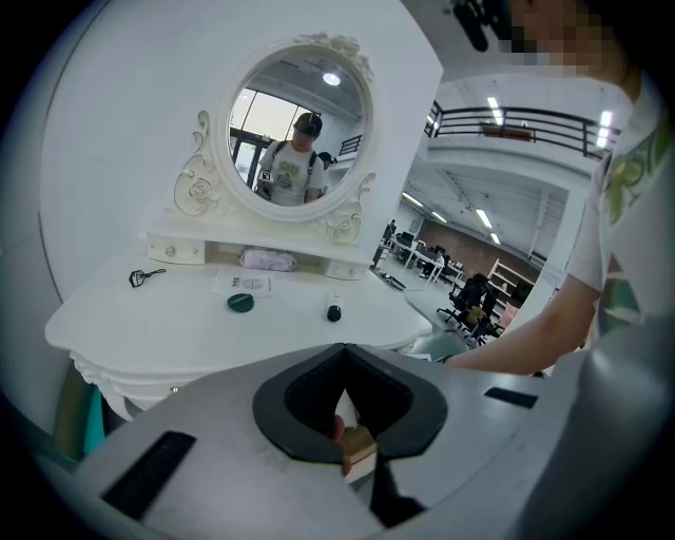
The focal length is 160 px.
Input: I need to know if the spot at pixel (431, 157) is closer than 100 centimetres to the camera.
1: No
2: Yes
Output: 1: No
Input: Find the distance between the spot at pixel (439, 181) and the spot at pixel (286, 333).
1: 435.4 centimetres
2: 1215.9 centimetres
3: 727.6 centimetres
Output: 1: 435.4 centimetres
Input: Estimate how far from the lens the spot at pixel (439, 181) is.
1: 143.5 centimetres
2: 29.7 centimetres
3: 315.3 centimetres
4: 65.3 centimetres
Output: 3: 315.3 centimetres
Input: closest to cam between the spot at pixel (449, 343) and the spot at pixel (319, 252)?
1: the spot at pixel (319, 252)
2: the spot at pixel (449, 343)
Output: 1: the spot at pixel (319, 252)
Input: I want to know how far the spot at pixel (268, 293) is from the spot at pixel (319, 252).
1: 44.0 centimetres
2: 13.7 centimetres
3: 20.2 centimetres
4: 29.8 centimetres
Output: 3: 20.2 centimetres
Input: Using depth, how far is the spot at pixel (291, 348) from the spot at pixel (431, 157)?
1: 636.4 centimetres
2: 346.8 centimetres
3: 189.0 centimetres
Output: 2: 346.8 centimetres
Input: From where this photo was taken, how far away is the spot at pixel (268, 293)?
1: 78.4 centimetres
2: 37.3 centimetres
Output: 2: 37.3 centimetres
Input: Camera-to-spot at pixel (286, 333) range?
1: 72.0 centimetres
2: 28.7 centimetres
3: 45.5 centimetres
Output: 2: 28.7 centimetres
